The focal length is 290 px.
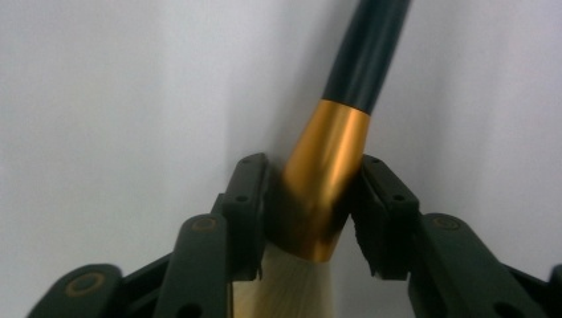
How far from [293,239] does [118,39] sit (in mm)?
88

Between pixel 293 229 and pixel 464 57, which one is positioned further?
pixel 464 57

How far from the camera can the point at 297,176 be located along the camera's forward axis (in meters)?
0.080

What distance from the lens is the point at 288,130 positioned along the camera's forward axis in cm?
10.5

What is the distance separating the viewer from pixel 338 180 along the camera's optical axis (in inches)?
3.09

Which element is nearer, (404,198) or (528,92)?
(404,198)

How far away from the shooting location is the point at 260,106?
0.103m

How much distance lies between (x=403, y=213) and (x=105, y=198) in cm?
10.4

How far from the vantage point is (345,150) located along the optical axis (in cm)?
7.7

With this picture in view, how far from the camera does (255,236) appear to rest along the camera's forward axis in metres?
0.069

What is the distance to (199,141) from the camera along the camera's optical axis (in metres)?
0.105

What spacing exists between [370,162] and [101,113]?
0.309 ft

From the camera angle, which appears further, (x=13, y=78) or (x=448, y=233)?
(x=13, y=78)

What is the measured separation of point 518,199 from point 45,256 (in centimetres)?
18.9

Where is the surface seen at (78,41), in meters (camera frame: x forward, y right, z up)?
(0.097, -0.069, 0.040)

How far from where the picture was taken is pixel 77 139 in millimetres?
104

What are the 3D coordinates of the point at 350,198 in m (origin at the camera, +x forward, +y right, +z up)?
(0.083, 0.020, -0.011)

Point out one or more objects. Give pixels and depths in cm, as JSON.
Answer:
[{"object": "gold ferrule", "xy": [332, 146], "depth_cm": 7.7}]
